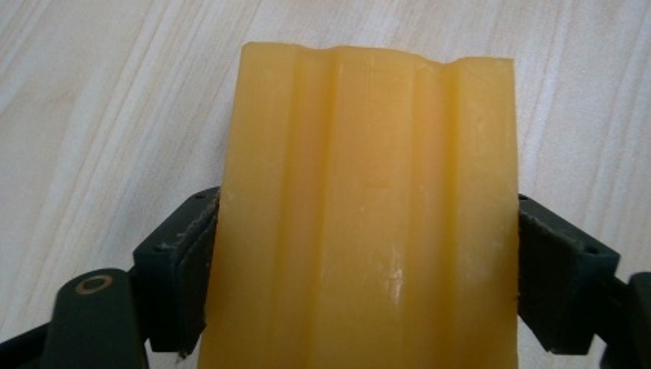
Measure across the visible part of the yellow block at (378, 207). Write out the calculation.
Actual size ≈ 6.3 cm
Endpoints: (219, 205), (517, 210)
Size in the image = sqrt((517 - 219)^2 + (210 - 205)^2) = 298 px
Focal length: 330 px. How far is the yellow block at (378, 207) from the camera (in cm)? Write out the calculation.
Depth = focal length * actual size / size in the image = 330 * 6.3 / 298 = 7.0 cm
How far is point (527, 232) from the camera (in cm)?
7.5
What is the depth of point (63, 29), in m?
0.12
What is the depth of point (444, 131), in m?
0.08
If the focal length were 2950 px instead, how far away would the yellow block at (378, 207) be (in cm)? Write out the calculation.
Depth = focal length * actual size / size in the image = 2950 * 6.3 / 298 = 62.4 cm
